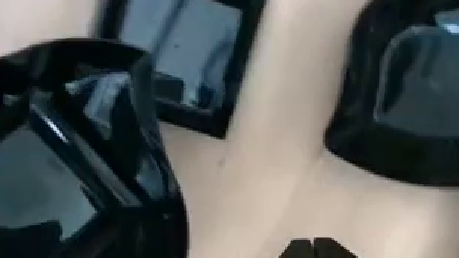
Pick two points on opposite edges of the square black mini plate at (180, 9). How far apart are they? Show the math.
Physical size ≈ 6.3 cm
Opposite edges: (95, 15), (247, 62)
Size in pixels = sqrt((247 - 95)^2 + (62 - 15)^2) = 159 px
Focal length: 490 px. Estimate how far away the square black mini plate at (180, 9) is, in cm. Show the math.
Distance from the camera = focal length * physical size / size in pixels = 490 * 6.3 / 159 = 19.4 cm
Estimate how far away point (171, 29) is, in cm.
19.6
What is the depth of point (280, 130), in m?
0.21
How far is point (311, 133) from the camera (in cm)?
21.1
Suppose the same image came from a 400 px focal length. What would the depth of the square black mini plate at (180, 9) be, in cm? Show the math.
Distance from the camera = focal length * physical size / size in pixels = 400 * 6.3 / 159 = 15.8 cm
